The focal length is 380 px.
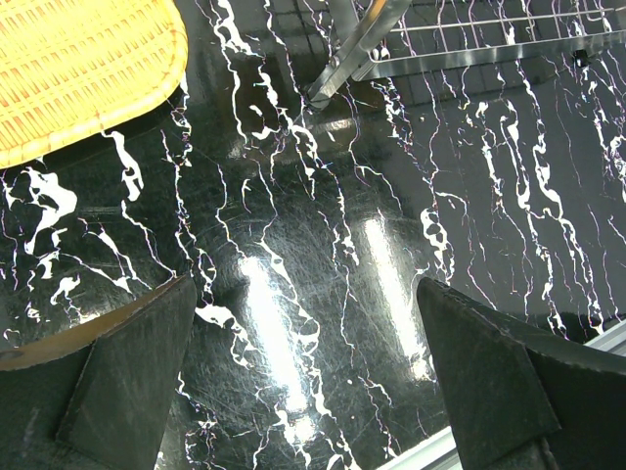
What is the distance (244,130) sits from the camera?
0.31 metres

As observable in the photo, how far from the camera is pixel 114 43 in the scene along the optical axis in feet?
0.89

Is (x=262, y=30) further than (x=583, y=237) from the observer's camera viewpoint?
No

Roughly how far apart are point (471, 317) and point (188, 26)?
1.031ft

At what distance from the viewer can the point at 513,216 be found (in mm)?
410

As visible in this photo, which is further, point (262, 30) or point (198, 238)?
point (262, 30)

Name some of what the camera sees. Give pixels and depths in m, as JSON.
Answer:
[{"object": "rack leg", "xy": [357, 44], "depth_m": 0.245}, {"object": "woven plate", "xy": [79, 69], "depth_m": 0.264}]

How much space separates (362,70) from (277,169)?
103 mm

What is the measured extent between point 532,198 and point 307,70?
0.28m

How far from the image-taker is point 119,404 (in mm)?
89

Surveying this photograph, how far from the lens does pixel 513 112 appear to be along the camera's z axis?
0.42 meters

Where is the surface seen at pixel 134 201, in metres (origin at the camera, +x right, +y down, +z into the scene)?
(-0.133, -0.028, 0.280)

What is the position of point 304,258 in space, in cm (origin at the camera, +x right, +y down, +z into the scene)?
(-0.8, 1.7, 32.3)

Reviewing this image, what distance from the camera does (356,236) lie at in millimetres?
341

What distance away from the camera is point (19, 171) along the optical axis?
10.08 inches

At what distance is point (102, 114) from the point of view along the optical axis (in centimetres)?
25.5

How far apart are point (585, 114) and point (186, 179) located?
47.9 cm

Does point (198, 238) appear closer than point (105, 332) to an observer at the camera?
No
